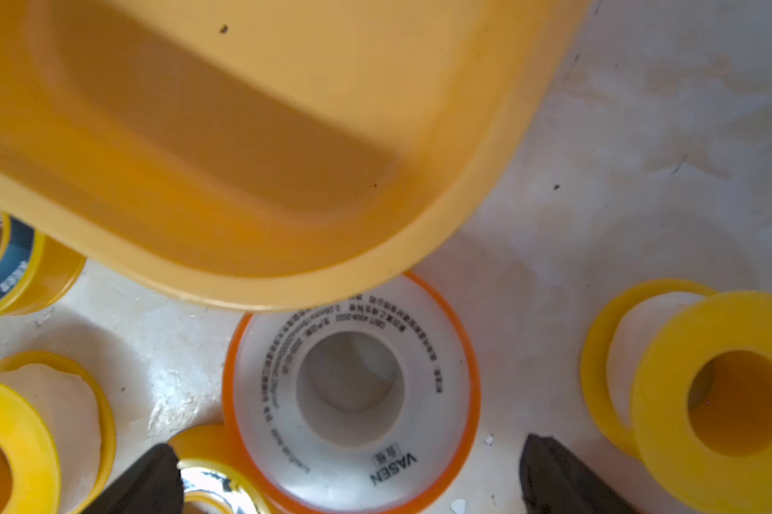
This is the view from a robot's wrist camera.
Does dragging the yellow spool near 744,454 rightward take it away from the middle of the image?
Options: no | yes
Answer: yes
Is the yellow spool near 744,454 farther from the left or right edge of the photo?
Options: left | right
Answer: left
